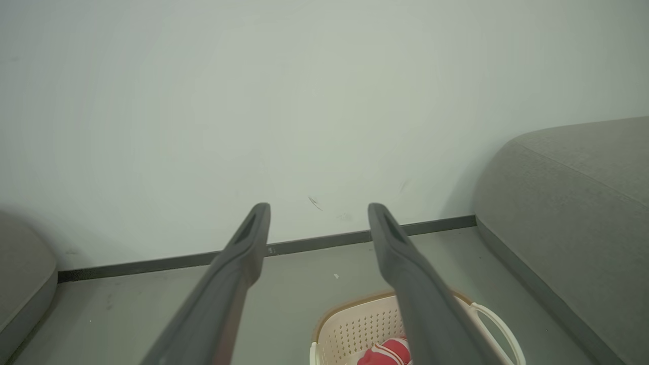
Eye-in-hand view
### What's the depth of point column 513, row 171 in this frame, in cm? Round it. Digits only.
55

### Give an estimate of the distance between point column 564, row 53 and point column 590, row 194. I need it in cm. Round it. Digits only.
38

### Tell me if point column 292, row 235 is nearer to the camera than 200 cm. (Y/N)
Y

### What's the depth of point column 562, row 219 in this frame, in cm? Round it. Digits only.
44

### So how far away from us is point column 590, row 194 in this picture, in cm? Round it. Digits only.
40

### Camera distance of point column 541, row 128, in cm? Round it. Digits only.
65

